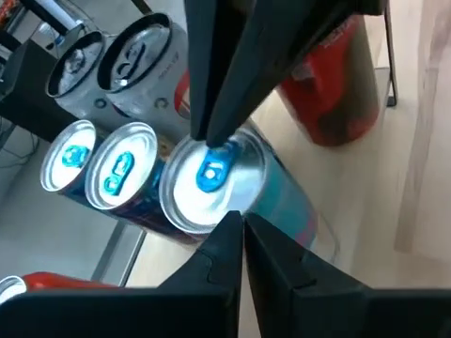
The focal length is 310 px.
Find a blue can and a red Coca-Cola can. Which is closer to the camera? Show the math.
Blue can: at (128, 161), depth ≈ 16.0 cm
Red Coca-Cola can: at (12, 285), depth ≈ 18.7 cm
Comparison: 16.0 < 18.7
Closer to the camera: blue can
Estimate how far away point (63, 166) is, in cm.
19.4
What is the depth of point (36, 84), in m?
2.00
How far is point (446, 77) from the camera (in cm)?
27.0
